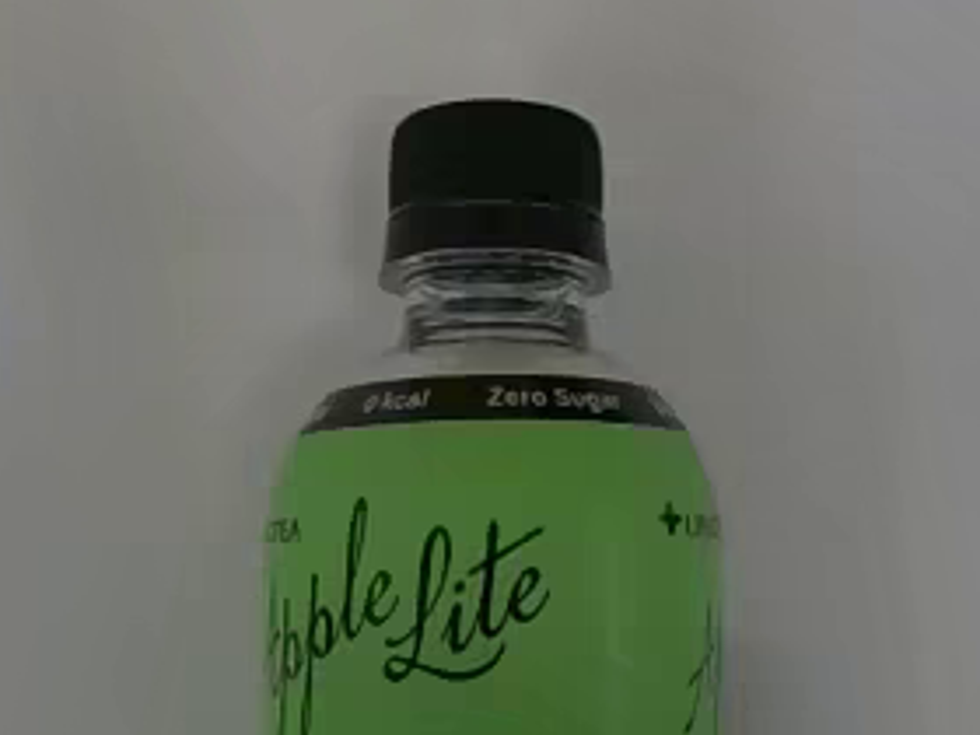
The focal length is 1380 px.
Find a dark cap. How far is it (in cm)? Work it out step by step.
Position in the image: (463, 173)
Endpoints: (390, 187), (600, 187)
Span in pixels = 600 - 390 = 210 px
Real span ≈ 2.9 cm
Depth = focal length · real span / span in pixels = 1380 · 2.9 / 210 = 19.1 cm
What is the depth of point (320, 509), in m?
0.171
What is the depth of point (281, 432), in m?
0.222
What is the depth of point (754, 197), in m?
0.229
